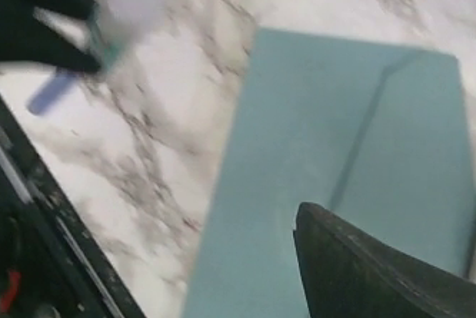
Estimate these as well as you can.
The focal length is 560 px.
- tcp to the envelope along the approach axis, how far
Use inches. Tell me briefly.
- Around 5.8in forward.
- what sideways move puts the gripper in line with the envelope, in inches? Answer in a sentence.
- It's 4.9in right.
